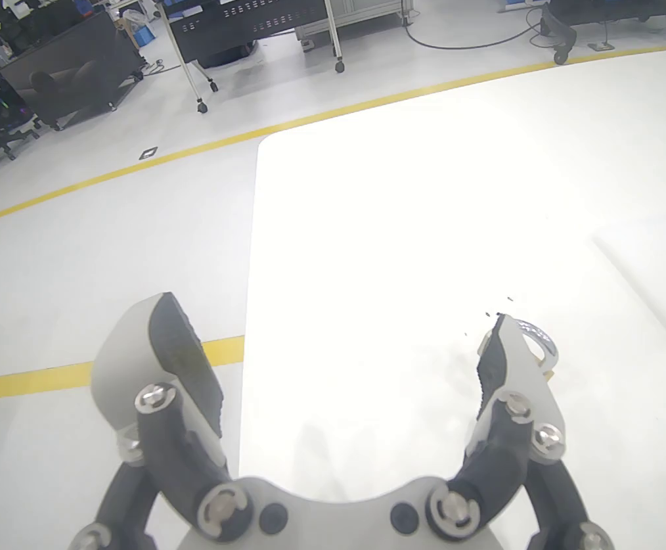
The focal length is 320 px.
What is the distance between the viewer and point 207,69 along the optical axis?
3173mm

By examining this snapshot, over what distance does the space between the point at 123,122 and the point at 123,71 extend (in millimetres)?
951

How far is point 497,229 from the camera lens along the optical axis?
33.3 cm

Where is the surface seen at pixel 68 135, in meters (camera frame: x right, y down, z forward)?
(-2.577, -1.359, 3.112)

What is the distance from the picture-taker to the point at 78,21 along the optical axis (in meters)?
3.034

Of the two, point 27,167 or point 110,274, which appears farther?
point 27,167

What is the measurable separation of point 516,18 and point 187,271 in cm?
291.2

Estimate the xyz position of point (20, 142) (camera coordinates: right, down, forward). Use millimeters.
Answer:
(-3509, -1488, 3504)

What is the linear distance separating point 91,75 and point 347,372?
4035mm

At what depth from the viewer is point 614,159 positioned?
350mm

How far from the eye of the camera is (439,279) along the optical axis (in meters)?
0.316

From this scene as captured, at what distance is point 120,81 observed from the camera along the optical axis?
331.3 centimetres

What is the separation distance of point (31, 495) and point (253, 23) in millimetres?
2727

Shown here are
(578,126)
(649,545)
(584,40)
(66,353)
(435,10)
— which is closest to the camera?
(649,545)

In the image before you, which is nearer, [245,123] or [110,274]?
[110,274]

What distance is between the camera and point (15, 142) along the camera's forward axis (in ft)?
11.766

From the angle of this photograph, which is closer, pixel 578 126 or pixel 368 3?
pixel 578 126

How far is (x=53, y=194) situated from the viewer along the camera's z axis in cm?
232.1

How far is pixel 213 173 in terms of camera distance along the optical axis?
1.903 metres

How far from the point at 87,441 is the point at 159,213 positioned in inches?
47.66

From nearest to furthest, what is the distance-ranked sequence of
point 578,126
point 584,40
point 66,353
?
point 578,126
point 66,353
point 584,40

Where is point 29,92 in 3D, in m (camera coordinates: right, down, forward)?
(-2.882, -1.733, 2.961)

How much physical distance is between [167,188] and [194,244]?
644 mm
